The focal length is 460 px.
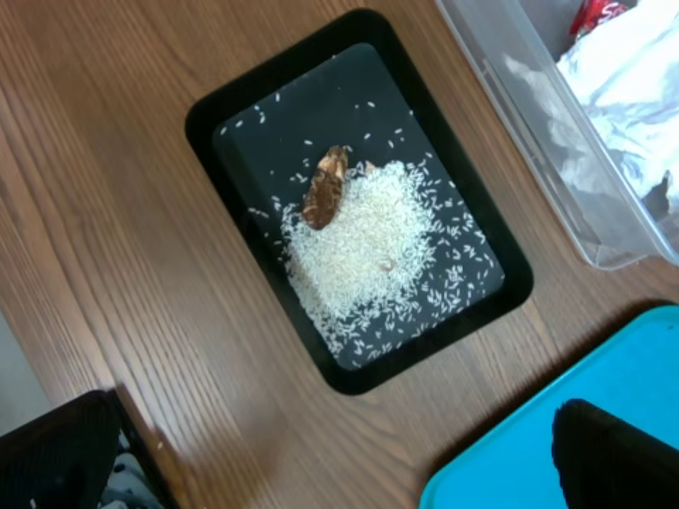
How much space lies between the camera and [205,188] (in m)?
0.407

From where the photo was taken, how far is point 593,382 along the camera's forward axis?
0.397 m

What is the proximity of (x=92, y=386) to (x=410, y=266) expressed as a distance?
0.304m

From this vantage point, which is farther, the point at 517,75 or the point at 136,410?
the point at 136,410

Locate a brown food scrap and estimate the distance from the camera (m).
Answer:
(326,187), 0.387 m

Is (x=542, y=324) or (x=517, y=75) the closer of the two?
(x=517, y=75)

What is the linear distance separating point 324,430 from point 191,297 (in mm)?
166

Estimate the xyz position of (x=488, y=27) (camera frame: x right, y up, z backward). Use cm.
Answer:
(12.0, 18.3, -37.0)

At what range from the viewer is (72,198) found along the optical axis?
41.0 centimetres

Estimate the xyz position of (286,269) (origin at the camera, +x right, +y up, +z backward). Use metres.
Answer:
(-0.047, -0.013, -0.405)

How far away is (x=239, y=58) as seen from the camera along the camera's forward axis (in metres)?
0.407

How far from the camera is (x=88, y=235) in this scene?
16.13 inches

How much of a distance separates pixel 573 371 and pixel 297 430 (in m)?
0.244

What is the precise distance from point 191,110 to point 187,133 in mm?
19

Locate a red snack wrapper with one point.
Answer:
(597,14)

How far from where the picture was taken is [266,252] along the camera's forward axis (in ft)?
1.325

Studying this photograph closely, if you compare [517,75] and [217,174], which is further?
[217,174]

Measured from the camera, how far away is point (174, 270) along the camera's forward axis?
0.408 m

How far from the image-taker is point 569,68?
0.371m
